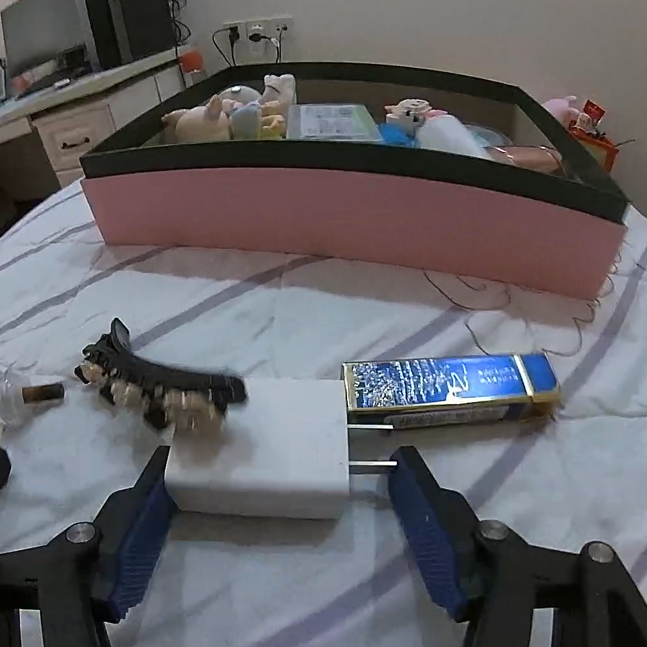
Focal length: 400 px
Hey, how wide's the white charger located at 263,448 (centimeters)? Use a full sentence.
To fit around the white charger located at 263,448, the fingers should spread 4.9 centimeters.
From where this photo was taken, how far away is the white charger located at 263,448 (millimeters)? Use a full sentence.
The white charger located at 263,448 appears at a camera distance of 105 millimeters.
